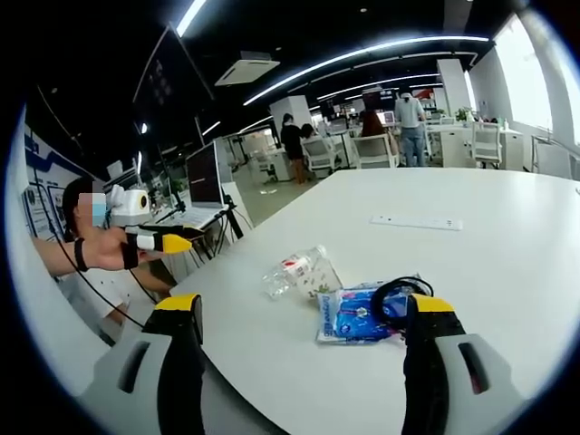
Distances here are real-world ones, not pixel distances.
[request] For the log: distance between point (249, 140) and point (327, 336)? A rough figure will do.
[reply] About 533 centimeters
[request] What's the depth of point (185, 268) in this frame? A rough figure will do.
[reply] About 166 centimeters
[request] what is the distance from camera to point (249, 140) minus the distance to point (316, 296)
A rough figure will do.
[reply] About 457 centimeters
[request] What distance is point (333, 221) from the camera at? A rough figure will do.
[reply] About 65 centimeters
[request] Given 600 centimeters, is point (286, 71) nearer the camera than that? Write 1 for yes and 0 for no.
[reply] 1
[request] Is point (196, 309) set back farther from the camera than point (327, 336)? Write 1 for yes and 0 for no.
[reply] 0
